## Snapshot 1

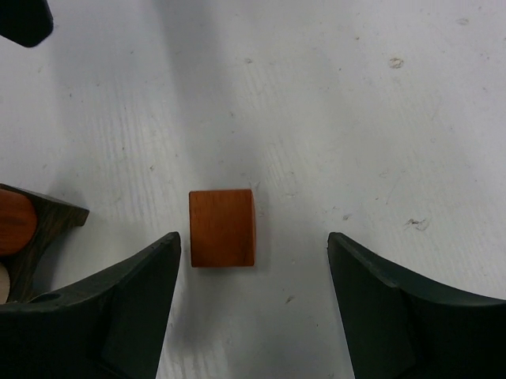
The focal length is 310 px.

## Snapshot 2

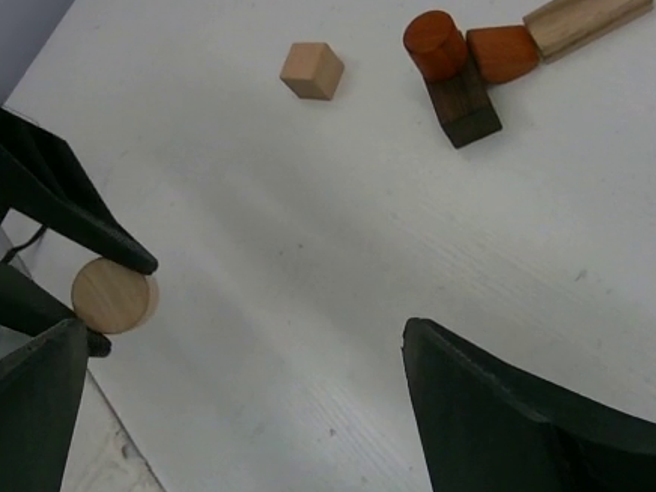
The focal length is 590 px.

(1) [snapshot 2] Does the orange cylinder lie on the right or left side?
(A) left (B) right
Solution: (B) right
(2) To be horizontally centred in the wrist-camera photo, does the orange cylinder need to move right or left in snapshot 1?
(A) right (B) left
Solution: (A) right
